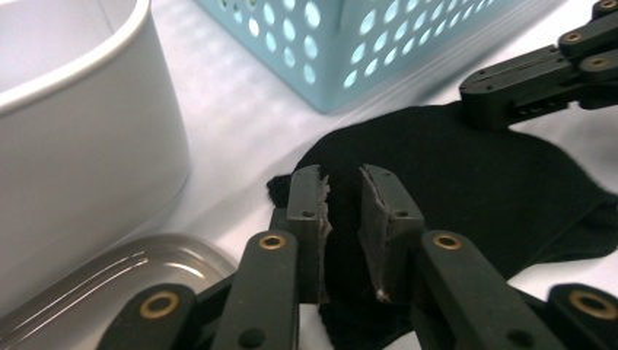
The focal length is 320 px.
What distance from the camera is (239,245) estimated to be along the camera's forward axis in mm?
128

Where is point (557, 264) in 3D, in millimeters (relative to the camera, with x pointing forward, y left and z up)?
(124, -98, -35)

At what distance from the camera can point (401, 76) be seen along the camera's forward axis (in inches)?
7.52

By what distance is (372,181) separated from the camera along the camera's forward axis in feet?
0.308

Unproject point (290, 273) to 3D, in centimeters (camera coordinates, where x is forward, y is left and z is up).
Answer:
(6.0, 0.4, -1.9)

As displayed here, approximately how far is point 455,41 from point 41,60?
9.04 inches

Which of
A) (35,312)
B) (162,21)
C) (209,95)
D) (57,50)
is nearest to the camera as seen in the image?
(35,312)

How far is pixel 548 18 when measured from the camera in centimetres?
24.2

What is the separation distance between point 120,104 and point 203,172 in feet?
0.219

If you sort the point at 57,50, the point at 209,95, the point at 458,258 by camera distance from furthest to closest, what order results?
the point at 209,95, the point at 57,50, the point at 458,258

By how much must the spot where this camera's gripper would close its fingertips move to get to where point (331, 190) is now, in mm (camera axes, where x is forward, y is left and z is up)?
(3, 2, 2)

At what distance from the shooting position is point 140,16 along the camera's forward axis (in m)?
0.075

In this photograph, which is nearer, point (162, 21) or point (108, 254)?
point (108, 254)

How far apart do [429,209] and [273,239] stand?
0.234ft

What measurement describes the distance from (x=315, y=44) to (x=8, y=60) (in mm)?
118

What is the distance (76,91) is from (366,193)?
76 mm

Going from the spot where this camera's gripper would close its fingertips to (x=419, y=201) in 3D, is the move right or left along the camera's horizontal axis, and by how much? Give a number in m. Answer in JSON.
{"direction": "right", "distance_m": 0.032}

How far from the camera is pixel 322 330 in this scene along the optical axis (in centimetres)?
9.6

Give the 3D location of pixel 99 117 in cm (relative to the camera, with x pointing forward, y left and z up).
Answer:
(7.7, 5.1, 1.4)

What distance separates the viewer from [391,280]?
0.255ft

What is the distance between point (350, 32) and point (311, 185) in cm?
7.0

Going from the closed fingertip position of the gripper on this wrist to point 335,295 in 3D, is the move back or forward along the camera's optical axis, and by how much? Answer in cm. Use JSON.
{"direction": "back", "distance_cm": 2.0}

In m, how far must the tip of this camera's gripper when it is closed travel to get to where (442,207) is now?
0.041

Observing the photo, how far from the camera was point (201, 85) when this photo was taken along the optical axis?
0.567 feet

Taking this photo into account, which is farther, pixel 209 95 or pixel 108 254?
pixel 209 95

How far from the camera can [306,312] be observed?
0.099 meters

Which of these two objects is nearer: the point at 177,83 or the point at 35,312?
the point at 35,312
